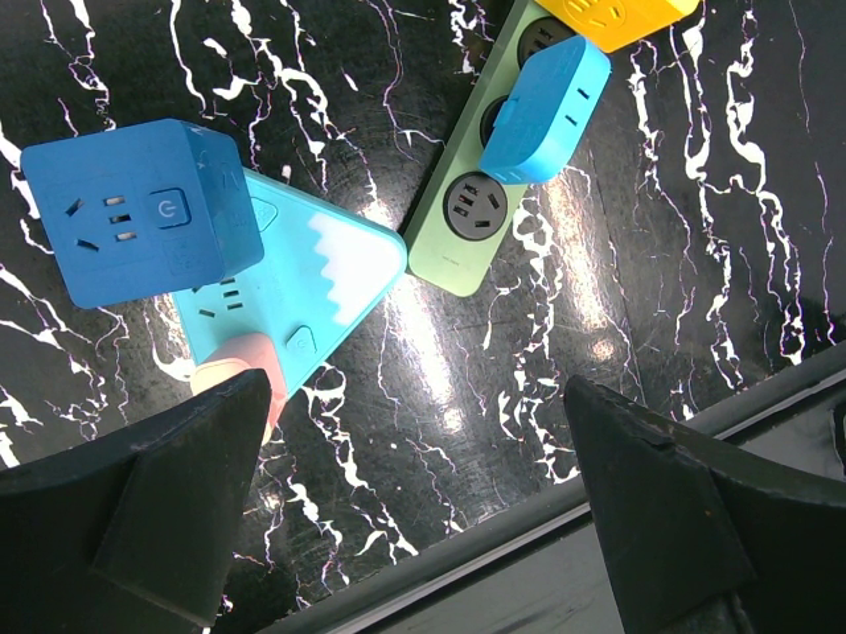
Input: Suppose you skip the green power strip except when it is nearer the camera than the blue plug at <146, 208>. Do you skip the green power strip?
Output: yes
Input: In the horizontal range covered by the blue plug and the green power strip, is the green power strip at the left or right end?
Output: right
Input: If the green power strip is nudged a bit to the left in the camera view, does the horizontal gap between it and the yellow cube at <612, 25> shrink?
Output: no
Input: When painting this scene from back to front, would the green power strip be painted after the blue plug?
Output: no
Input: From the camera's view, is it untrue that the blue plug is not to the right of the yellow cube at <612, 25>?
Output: no
